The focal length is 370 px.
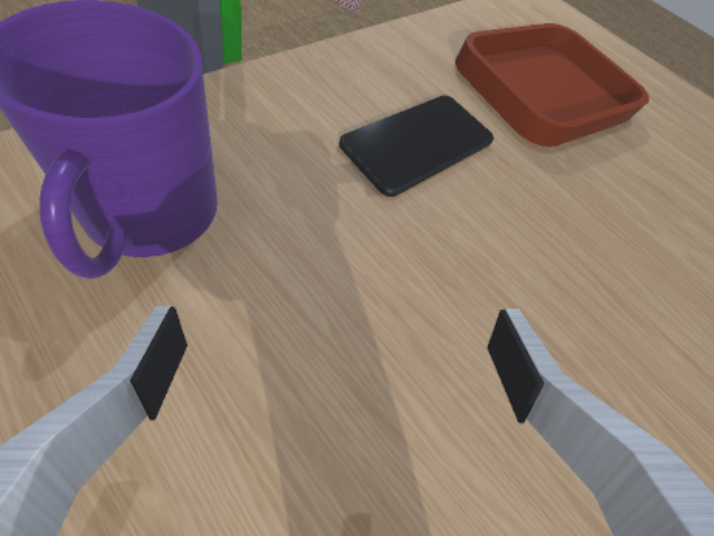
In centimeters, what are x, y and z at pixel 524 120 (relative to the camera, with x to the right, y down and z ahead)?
(16.4, -14.7, 36.4)

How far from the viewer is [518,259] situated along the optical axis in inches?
11.62

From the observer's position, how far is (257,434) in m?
0.194

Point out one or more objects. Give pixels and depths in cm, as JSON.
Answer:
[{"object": "mug", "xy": [123, 155], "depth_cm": 14.8}, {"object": "phone", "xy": [414, 144], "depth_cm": 31.6}, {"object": "tray", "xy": [549, 82], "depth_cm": 43.3}]

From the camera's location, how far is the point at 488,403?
0.769 ft

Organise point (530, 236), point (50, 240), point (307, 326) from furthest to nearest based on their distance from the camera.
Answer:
1. point (530, 236)
2. point (307, 326)
3. point (50, 240)

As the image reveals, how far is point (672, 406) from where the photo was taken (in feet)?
0.880

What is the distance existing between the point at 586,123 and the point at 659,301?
0.588 ft

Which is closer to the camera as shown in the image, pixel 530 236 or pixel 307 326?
pixel 307 326

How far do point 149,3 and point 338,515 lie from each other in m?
1.951

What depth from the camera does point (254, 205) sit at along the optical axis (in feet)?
0.841

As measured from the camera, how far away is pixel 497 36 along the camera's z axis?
1.375 ft

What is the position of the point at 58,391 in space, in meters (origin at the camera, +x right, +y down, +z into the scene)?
(-0.149, 0.061, 0.178)

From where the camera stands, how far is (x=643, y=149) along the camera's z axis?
1.370 ft

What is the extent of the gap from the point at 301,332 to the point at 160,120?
0.136m

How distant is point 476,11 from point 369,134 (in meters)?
0.331

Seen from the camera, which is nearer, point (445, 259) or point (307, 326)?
point (307, 326)

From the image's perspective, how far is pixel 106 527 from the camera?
6.39 inches
